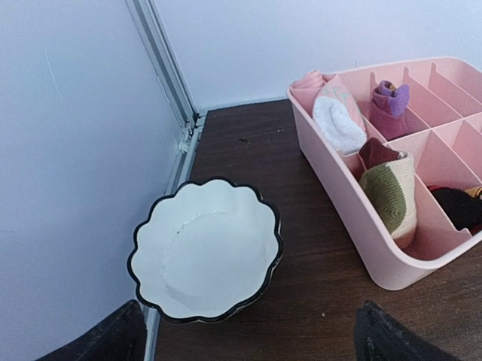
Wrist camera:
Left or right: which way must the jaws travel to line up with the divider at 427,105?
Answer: Right.
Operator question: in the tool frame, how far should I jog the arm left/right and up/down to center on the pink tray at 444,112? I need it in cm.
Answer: Right by 23.1cm, up by 7.4cm.
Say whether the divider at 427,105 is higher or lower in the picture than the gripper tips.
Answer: Higher.
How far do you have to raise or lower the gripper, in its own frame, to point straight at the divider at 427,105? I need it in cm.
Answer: Up by 7.7cm.
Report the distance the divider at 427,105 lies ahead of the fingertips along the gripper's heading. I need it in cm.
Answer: 21.6cm.
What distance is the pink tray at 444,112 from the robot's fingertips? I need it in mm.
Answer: 306mm.
